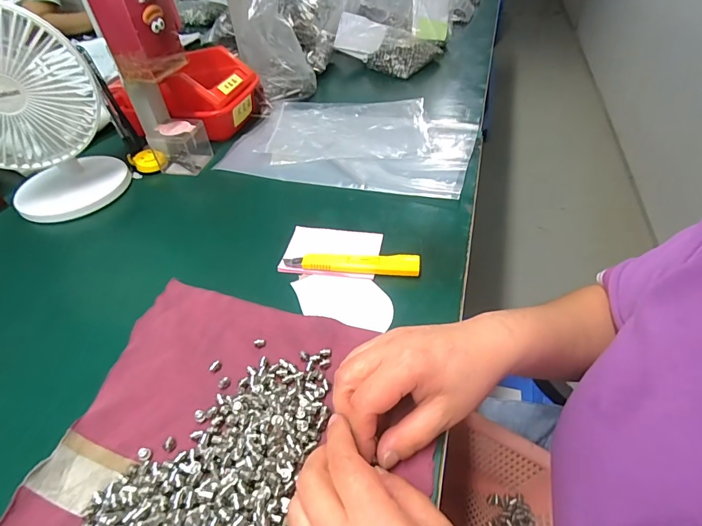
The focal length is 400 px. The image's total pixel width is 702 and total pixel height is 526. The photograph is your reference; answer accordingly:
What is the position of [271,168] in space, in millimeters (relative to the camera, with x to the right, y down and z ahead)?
(-107, -129, 540)

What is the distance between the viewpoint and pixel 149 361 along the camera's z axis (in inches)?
13.12

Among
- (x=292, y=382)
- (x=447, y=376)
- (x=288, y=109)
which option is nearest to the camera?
(x=447, y=376)

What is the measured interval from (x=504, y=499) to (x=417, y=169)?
0.384 meters

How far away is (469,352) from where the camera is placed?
26.3cm

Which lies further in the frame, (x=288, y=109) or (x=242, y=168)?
(x=288, y=109)

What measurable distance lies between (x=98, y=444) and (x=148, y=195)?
1.129ft

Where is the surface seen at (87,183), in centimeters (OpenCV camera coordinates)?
(-35.3, -10.7, 53.5)

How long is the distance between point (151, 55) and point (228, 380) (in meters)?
0.399

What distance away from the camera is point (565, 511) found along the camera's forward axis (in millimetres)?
238

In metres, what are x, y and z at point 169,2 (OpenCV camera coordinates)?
(-0.227, -0.326, 0.498)

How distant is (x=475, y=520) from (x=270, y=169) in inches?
18.41

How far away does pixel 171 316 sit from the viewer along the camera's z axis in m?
0.364

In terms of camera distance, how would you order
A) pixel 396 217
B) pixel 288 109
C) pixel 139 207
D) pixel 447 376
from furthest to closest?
pixel 288 109, pixel 139 207, pixel 396 217, pixel 447 376

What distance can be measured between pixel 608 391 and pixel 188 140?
0.532 metres

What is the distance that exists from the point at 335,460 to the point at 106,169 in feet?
1.765

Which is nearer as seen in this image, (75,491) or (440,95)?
(75,491)

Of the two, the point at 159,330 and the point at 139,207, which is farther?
the point at 139,207

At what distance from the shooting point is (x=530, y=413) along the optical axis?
0.449 m

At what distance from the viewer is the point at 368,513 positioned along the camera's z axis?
192 mm

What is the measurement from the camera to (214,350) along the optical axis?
0.334m

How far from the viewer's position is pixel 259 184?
526 millimetres

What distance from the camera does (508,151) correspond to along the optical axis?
1.968m
